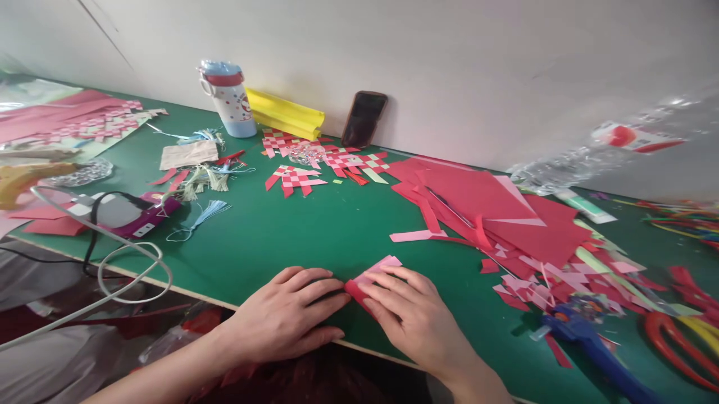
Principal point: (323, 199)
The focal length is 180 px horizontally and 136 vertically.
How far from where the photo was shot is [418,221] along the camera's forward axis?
0.354 meters

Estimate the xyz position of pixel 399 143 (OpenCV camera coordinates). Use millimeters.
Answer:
(217, -213, 503)

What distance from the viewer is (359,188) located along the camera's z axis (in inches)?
15.89

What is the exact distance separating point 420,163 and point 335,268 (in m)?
0.432

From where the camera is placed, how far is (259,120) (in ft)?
1.667

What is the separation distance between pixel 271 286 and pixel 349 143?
1.528 ft

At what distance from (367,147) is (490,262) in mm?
432

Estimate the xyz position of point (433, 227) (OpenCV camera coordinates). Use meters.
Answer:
(0.213, 0.071, 0.342)

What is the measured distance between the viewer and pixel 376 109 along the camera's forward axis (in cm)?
42.6

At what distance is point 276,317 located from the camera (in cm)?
19.2

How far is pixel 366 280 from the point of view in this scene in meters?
0.251

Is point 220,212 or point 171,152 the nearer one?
point 220,212

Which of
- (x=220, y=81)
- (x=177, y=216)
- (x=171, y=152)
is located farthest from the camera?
(x=171, y=152)

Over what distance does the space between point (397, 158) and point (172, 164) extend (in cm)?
56.7

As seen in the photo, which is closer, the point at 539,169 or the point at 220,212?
the point at 220,212

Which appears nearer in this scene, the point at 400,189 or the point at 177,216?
the point at 177,216

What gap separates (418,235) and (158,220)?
0.462 meters

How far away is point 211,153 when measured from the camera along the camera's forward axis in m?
0.436

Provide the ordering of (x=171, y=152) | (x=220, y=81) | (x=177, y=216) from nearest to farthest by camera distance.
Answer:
1. (x=177, y=216)
2. (x=220, y=81)
3. (x=171, y=152)

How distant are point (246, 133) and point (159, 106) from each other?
376 millimetres

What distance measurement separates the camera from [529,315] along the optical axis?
259mm

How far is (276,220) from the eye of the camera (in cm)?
32.7

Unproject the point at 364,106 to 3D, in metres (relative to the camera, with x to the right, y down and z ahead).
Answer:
(0.098, -0.301, 0.430)
